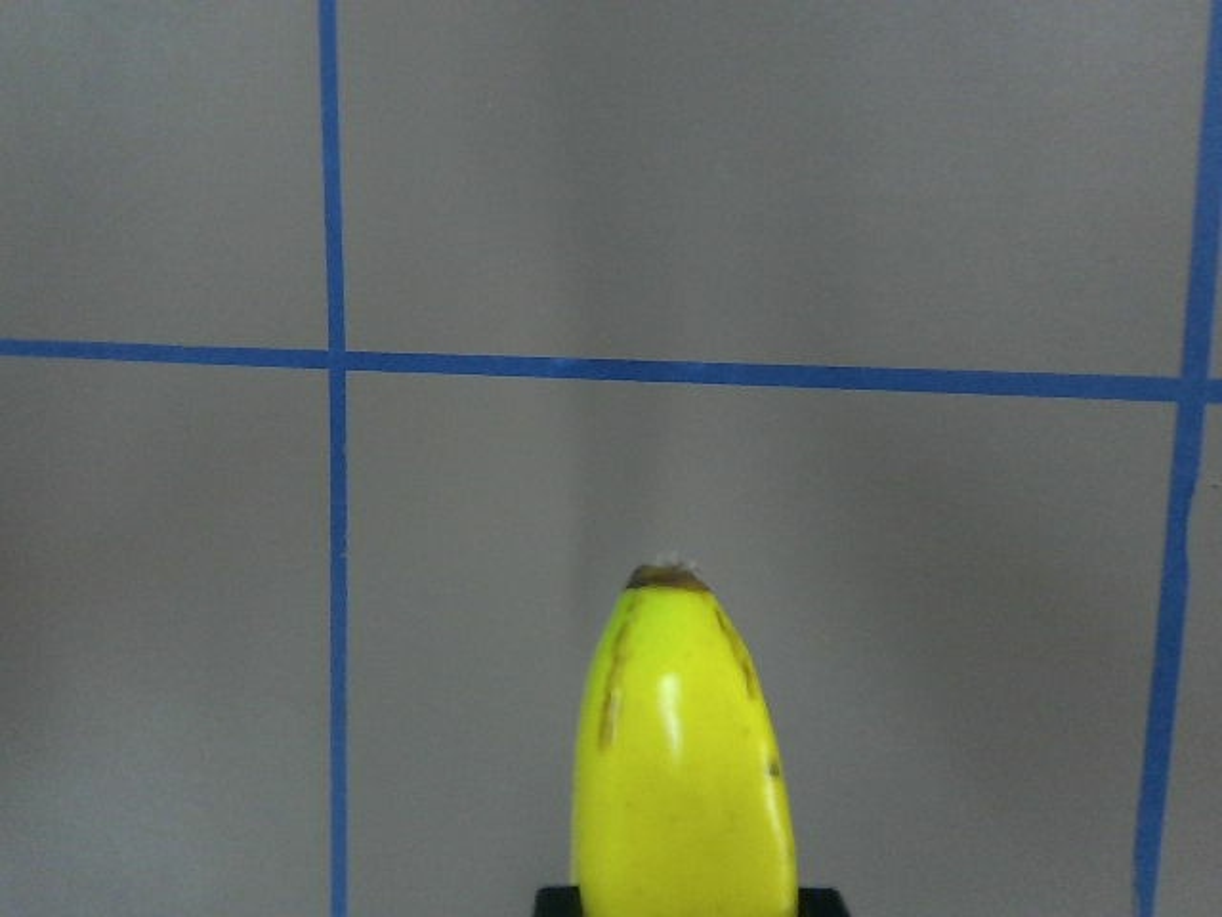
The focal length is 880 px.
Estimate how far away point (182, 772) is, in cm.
52.0
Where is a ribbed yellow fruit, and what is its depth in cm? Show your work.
Pixel: (680, 801)
Endpoints: (577, 741), (776, 741)
Size in pixels = 776 − 577 = 199 px
Actual size ≈ 3.3 cm
Depth = focal length × actual size / size in pixels = 880 × 3.3 / 199 = 14.6 cm
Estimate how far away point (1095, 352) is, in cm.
36.1
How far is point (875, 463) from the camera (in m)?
0.391
